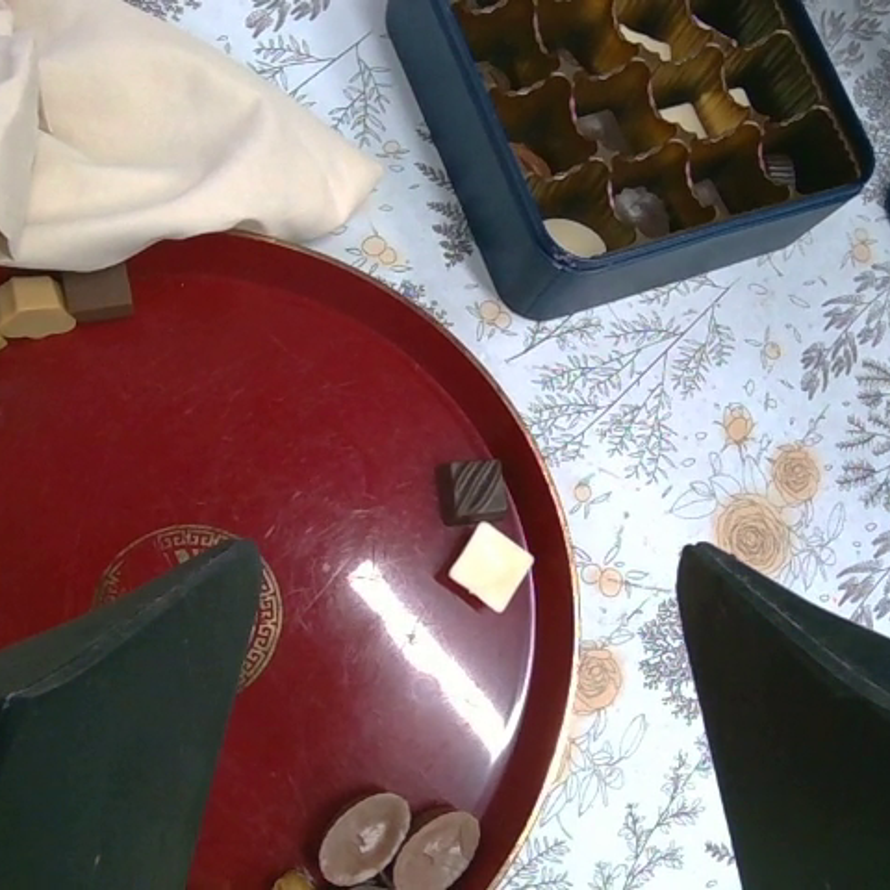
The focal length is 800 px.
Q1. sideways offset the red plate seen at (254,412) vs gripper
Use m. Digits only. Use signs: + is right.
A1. -0.090

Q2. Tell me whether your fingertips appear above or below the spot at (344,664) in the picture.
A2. above

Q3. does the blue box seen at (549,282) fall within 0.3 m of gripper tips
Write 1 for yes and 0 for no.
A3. 1

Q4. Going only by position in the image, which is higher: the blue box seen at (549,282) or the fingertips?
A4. the blue box seen at (549,282)

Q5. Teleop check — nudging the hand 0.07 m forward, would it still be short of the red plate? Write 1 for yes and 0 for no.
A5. 1

